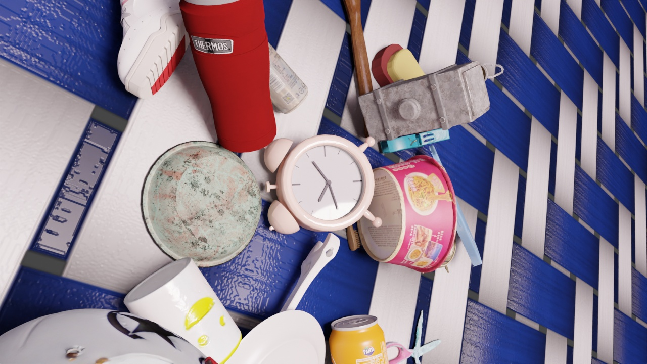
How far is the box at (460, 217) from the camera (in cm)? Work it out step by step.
Edge pixels: (429, 146), (479, 265)
Physical span ≈ 23.1 cm
Span in pixels = √((479 - 429)² + (265 - 146)²) = 129 px
Focal length ≈ 460 px
Distance = focal length × physical span / span in pixels = 460 × 23.1 / 129 = 82.4 cm
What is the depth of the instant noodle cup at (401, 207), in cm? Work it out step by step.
Edge pixels: (417, 155), (417, 271)
Physical span ≈ 17.3 cm
Span in pixels = 271 - 155 = 116 px
Distance = focal length × physical span / span in pixels = 460 × 17.3 / 116 = 68.6 cm
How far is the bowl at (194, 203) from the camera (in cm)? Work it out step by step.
Edge pixels: (201, 141), (201, 267)
Physical span ≈ 15.2 cm
Span in pixels = 267 - 141 = 126 px
Distance = focal length × physical span / span in pixels = 460 × 15.2 / 126 = 55.5 cm
